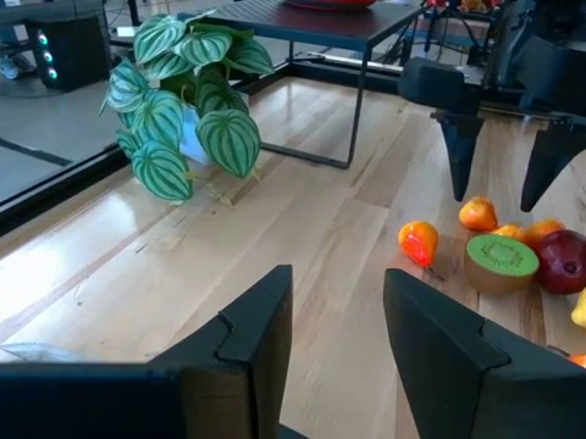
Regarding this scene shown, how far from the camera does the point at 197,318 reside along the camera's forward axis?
26.3cm

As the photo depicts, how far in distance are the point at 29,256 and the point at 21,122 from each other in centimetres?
289.5

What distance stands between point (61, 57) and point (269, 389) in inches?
147.34

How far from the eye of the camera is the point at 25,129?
254.9 cm

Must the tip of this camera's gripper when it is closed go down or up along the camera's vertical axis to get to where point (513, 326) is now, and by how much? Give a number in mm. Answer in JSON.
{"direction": "down", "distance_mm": 54}

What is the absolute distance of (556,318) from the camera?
0.274 m

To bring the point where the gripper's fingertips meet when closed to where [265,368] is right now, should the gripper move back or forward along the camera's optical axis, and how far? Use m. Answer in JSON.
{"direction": "back", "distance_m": 0.039}

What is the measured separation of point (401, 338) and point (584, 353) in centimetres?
23.8

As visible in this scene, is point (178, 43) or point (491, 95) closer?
point (491, 95)

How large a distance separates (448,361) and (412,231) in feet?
0.849

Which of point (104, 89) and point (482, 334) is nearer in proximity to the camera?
point (482, 334)

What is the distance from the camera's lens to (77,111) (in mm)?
2854

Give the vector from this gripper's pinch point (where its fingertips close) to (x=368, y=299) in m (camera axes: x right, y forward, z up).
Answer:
(0.041, 0.175, -0.038)

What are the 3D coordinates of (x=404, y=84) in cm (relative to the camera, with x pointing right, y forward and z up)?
(9.1, 31.9, 11.0)

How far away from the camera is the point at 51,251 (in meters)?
0.311

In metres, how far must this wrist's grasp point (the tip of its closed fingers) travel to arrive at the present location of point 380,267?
0.213

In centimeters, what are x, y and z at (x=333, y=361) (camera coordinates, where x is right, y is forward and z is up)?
(2.5, 24.0, -8.7)

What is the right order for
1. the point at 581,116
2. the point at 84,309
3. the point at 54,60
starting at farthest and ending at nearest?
the point at 54,60 > the point at 581,116 > the point at 84,309

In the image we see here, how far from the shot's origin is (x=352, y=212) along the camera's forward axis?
377 mm

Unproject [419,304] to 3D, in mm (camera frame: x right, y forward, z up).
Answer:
(26, 81, -18)

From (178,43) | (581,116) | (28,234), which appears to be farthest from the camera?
(178,43)

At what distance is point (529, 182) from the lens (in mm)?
337

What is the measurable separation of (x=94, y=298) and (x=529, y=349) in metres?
0.276

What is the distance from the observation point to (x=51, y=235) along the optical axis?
32.7 centimetres

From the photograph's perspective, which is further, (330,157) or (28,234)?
(330,157)

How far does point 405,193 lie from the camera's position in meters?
0.413

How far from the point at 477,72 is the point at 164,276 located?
0.298 m
